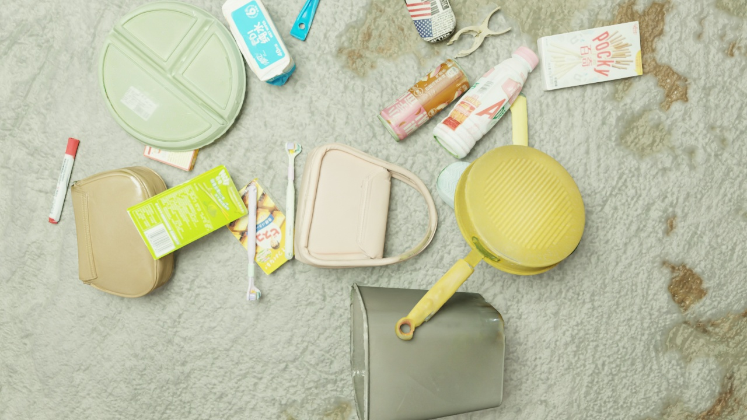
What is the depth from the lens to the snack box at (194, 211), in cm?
81.7
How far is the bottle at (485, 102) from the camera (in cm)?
85.0
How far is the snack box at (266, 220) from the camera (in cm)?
88.7
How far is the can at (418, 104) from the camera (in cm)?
84.8
